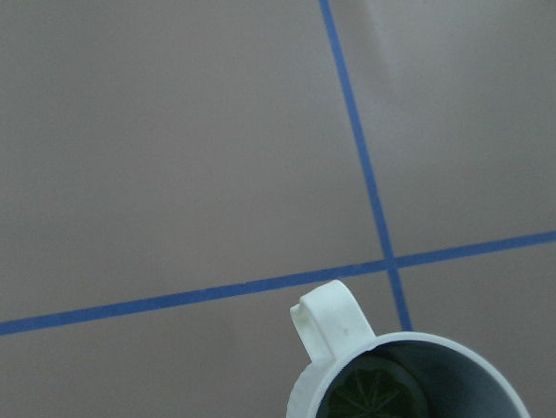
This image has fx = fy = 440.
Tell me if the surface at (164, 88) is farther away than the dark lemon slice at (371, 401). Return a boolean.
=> True
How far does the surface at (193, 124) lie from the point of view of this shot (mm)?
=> 417 millimeters.
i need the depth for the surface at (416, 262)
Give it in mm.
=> 400 millimeters.
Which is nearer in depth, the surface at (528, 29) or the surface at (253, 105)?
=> The surface at (253, 105).
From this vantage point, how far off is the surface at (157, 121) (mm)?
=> 413 millimeters.
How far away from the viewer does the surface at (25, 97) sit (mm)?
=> 403 millimeters.
